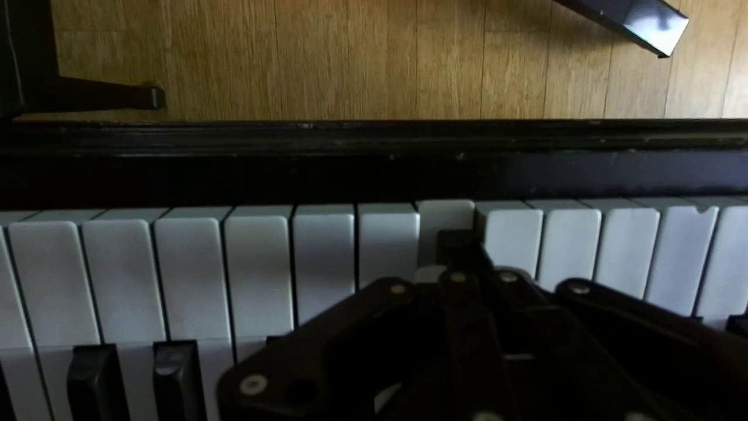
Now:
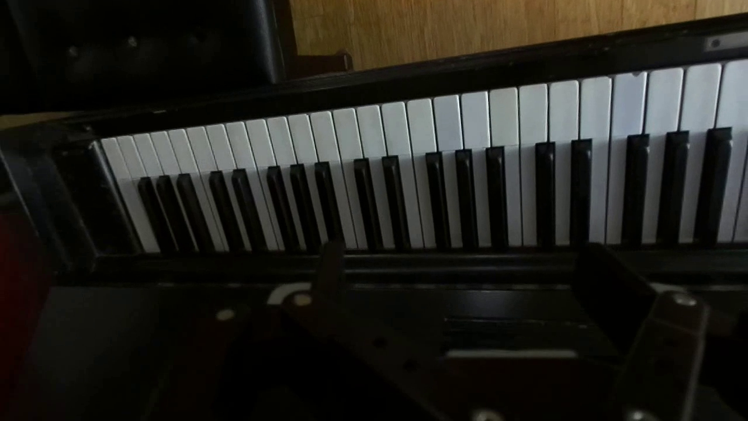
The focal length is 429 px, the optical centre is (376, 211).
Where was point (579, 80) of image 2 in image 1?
[601, 208]
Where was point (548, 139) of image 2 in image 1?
hidden
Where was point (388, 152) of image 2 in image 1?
[167, 330]
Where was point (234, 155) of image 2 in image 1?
out of view
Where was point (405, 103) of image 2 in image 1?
[218, 218]
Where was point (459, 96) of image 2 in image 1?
[353, 214]
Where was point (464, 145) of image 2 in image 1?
hidden
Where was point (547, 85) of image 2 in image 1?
[541, 211]
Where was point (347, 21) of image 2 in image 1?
[162, 46]
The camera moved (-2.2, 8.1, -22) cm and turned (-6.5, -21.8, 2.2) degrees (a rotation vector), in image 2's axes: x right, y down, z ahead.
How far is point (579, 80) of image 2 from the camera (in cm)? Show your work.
Match in image 1: (601, 208)
Lens distortion: small
With the camera's turn undone = (601, 208) rotated by (6.5, 21.8, -2.2) degrees = (881, 132)
Shift in x = 881 - 579 = 302 px
Pixels from centre = 881 - 376 = 505 px
Depth = (focal length * move right - pixels from centre * move ahead) / shift = (429 * (-2.2) - 505 * (-22)) / 302 = (-943.8 - (-11110)) / 302 = 10166.2 / 302 = 33.7 cm
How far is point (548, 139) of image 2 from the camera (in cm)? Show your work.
Match in image 1: hidden, so can't triangulate
Depth ~ 35.9 cm
